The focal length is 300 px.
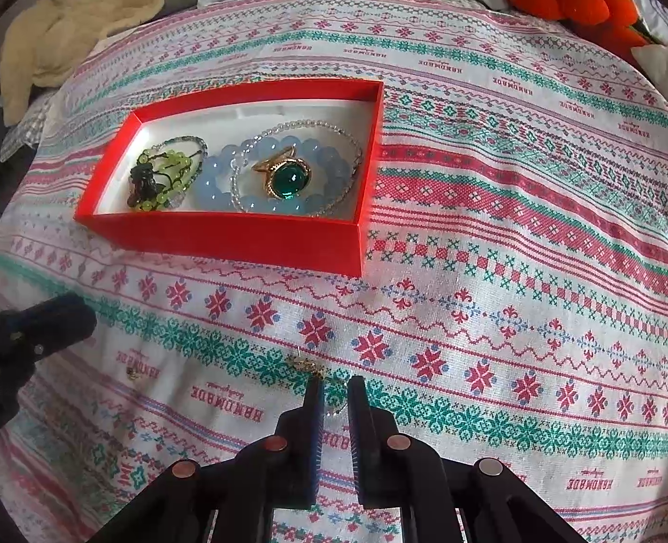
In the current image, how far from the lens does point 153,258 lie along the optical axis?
17.1 centimetres

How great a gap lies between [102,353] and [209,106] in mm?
176

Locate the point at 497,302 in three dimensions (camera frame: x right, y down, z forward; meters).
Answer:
(0.084, 0.014, 0.138)

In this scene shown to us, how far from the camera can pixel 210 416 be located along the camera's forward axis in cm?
12.9

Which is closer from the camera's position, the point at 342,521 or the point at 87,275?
the point at 342,521

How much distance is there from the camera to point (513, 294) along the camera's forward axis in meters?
0.138

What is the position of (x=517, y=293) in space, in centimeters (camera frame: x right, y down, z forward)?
(9.9, 0.9, 13.8)

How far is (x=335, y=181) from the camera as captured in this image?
0.129 m

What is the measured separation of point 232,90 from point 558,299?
225 millimetres

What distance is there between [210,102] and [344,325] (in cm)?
16.1

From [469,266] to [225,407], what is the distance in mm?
143

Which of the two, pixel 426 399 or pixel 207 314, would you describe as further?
pixel 207 314

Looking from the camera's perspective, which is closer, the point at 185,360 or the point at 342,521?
the point at 342,521

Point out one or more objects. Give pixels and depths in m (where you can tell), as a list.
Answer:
- red box [238, 240]: 0.135 m
- blue bead bracelet [219, 182]
- beige blanket [69, 33]
- green stone [286, 175]: 0.129 m

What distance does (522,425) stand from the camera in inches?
4.51

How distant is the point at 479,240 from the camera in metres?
0.147

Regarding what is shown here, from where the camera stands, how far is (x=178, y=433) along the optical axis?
126 millimetres

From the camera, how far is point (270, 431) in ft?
0.411
